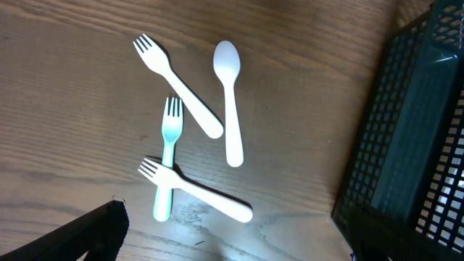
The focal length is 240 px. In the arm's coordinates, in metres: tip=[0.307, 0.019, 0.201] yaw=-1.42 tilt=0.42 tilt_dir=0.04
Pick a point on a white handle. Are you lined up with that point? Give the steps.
White handle: at (206, 119)
Going straight down, the gripper lands at: (224, 150)
Error right in the picture ≈ -0.022 m
Error up in the picture ≈ 0.040 m
Picture right, in the arm's axes = (cos(yaw), sin(yaw)) = (cos(-1.42), sin(-1.42)) = (0.150, -0.989)
Picture up, in the arm's axes = (-sin(yaw), cos(yaw)) = (0.989, 0.150)
Move = error right × picture right + error up × picture up = -0.022 × (0.150, -0.989) + 0.040 × (0.989, 0.150) = (0.036, 0.028) m
Target = tip + move = (0.307, 0.019) + (0.036, 0.028) = (0.343, 0.047) m
Distance to move = √(0.036² + 0.028²) = 0.046 m
Lined up (within 0.02 m)? 0.046 ≥ 0.02, so no
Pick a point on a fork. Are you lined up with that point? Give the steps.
Fork: at (152, 54)
Going straight down, the gripper lands at: (224, 150)
Error right in the picture ≈ -0.090 m
Error up in the picture ≈ 0.121 m
Picture right, in the arm's axes = (cos(yaw), sin(yaw)) = (cos(-1.42), sin(-1.42)) = (0.150, -0.989)
Picture up, in the arm's axes = (-sin(yaw), cos(yaw)) = (0.989, 0.150)
Move = error right × picture right + error up × picture up = -0.090 × (0.150, -0.989) + 0.121 × (0.989, 0.150) = (0.106, 0.107) m
Target = tip + move = (0.307, 0.019) + (0.106, 0.107) = (0.413, 0.126) m
Distance to move = √(0.106² + 0.107²) = 0.151 m
Lined up (within 0.02 m)? 0.151 ≥ 0.02, so no
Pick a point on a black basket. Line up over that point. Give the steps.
Black basket: at (403, 177)
Going straight down, the gripper lands at: (224, 150)
Error right in the picture ≈ 0.243 m
Error up in the picture ≈ -0.035 m
Picture right, in the arm's axes = (cos(yaw), sin(yaw)) = (cos(-1.42), sin(-1.42)) = (0.150, -0.989)
Picture up, in the arm's axes = (-sin(yaw), cos(yaw)) = (0.989, 0.150)
Move = error right × picture right + error up × picture up = 0.243 × (0.150, -0.989) + (-0.035) × (0.989, 0.150) = (0.002, -0.246) m
Target = tip + move = (0.307, 0.019) + (0.002, -0.246) = (0.309, -0.227) m
Distance to move = √(0.002² + (-0.246)²) = 0.246 m
Already lined up (within 0.02 m)? 0.246 ≥ 0.02, so no
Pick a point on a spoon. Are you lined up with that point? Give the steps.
Spoon: at (226, 60)
Going straight down, the gripper lands at: (224, 150)
Error right in the picture ≈ 0.001 m
Error up in the picture ≈ 0.114 m
Picture right, in the arm's axes = (cos(yaw), sin(yaw)) = (cos(-1.42), sin(-1.42)) = (0.150, -0.989)
Picture up, in the arm's axes = (-sin(yaw), cos(yaw)) = (0.989, 0.150)
Move = error right × picture right + error up × picture up = 0.001 × (0.150, -0.989) + 0.114 × (0.989, 0.150) = (0.113, 0.016) m
Target = tip + move = (0.307, 0.019) + (0.113, 0.016) = (0.420, 0.035) m
Distance to move = √(0.113² + 0.016²) = 0.114 m
Lined up (within 0.02 m)? 0.114 ≥ 0.02, so no
